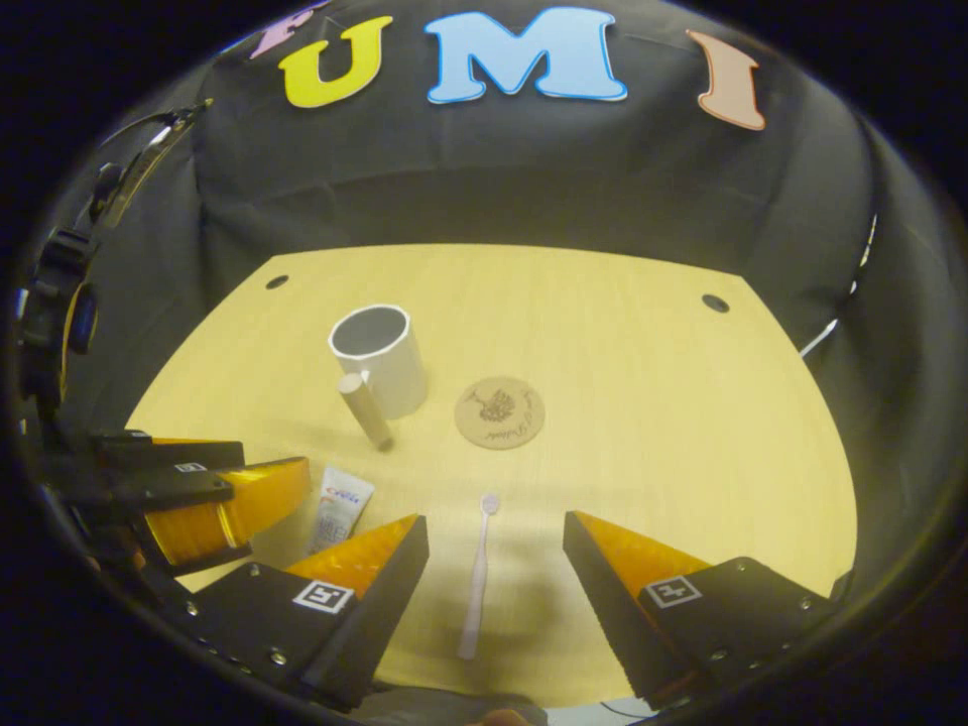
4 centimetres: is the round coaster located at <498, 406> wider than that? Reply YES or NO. YES.
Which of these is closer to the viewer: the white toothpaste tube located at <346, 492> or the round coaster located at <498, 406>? The white toothpaste tube.
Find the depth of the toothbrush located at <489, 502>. 25.7 centimetres.
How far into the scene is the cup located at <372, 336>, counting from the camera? 32.4 centimetres.
